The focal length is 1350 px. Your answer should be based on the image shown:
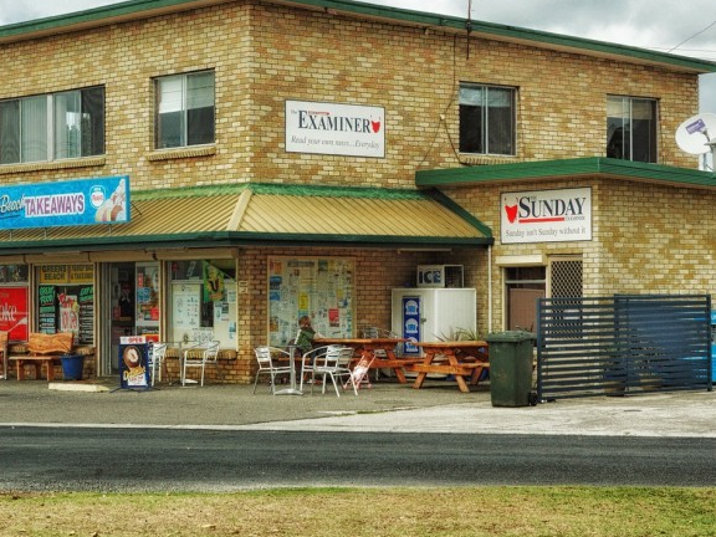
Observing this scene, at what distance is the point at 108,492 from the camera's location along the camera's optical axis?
38.9 ft

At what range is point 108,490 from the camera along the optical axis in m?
12.1

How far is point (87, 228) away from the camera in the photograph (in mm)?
26487

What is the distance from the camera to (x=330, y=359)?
23.2m

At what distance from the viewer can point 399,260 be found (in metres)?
27.4

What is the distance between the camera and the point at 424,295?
86.8 ft

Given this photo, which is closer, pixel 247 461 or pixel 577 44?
pixel 247 461

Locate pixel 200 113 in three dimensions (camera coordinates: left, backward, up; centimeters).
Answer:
(312, -2669, 307)

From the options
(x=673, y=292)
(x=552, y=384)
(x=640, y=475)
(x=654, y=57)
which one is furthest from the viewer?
(x=654, y=57)

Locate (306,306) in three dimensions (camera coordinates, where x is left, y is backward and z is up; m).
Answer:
(1.00, -26.12, -0.73)

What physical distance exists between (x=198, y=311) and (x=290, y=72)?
16.3 feet

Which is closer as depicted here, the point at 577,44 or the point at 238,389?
the point at 238,389

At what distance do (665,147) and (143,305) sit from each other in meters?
13.2

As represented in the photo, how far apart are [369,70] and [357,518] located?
18.0 m

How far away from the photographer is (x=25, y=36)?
29.2 m

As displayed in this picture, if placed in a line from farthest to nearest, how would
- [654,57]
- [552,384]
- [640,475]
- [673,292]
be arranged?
1. [654,57]
2. [673,292]
3. [552,384]
4. [640,475]

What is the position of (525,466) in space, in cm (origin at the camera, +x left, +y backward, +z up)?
(-168, -1361, -200)

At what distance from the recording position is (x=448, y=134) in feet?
92.7

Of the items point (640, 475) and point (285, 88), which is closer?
point (640, 475)

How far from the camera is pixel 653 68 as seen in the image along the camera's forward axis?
104ft

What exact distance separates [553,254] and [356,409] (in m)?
6.39

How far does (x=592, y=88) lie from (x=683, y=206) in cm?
587

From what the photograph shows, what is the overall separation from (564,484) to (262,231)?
1224 centimetres
